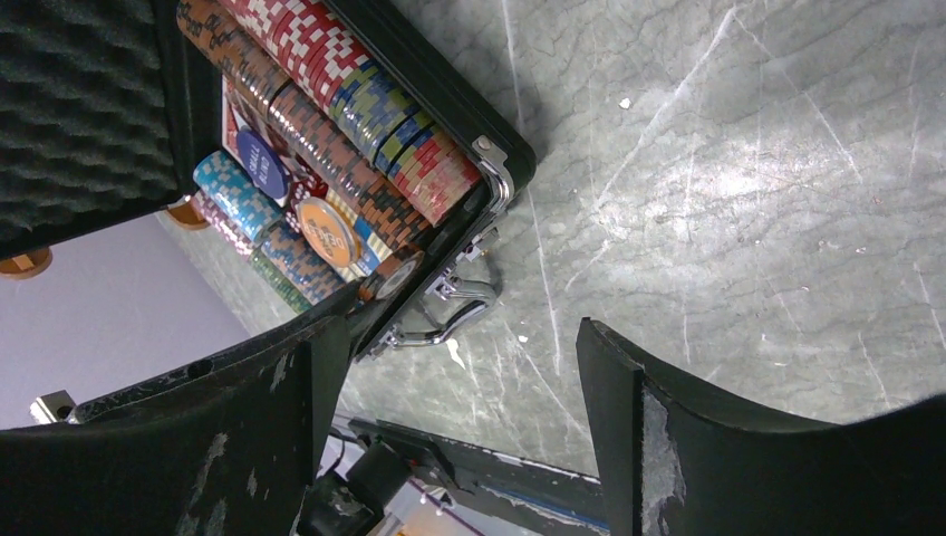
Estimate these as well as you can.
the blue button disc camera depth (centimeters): 30.9
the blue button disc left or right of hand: left
